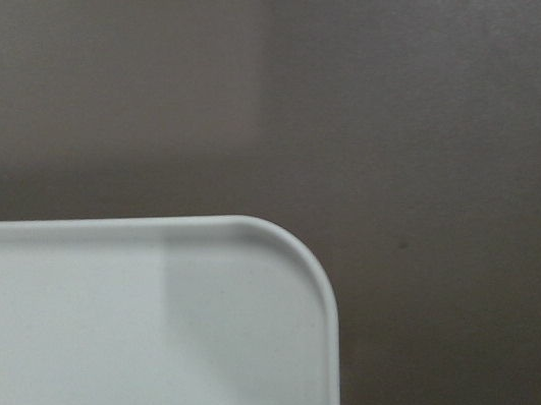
the spot at pixel (480, 244) camera range - 19.1 cm
measured distance the spot at pixel (385, 122) to the spot at pixel (177, 380) - 13.6 cm
estimated depth of the spot at pixel (385, 122) - 20.5 cm
the spot at pixel (480, 244) distance from the spot at pixel (399, 284) - 3.7 cm
distance from camera to the spot at pixel (188, 46) - 23.6 cm
the spot at pixel (177, 380) camera distance - 17.9 cm
camera-to-spot at pixel (213, 328) distance - 18.0 cm
